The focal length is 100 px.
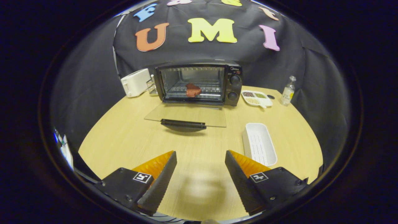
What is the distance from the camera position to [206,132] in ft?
1.01

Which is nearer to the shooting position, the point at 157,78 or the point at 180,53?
the point at 157,78

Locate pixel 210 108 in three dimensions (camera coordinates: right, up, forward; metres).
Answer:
(0.037, 0.020, 0.423)

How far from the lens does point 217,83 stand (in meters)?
0.55

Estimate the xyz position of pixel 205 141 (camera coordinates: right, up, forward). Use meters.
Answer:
(0.010, -0.095, 0.279)

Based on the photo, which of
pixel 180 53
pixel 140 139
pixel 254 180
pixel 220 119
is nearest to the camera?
pixel 254 180

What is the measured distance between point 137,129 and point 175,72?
0.39 metres

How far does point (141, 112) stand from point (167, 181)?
1.357ft

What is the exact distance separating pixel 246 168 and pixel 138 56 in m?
1.01

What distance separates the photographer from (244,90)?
555 millimetres

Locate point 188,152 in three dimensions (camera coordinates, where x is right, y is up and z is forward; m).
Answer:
(-0.034, -0.120, 0.248)

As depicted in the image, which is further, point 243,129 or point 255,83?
point 255,83

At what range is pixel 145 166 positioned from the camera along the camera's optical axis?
0.284 ft

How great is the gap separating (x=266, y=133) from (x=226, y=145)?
12.6 cm

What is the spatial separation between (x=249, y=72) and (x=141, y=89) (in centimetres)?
79.4

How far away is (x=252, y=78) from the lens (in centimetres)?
67.6

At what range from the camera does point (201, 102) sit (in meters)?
0.42

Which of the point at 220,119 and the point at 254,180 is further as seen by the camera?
the point at 220,119

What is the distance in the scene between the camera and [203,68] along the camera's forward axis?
0.33 m

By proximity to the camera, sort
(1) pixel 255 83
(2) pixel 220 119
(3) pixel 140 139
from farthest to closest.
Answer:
(1) pixel 255 83 → (2) pixel 220 119 → (3) pixel 140 139

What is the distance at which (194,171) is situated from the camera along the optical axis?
198 mm

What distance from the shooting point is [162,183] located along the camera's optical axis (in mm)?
71

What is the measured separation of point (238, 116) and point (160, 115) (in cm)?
31.2
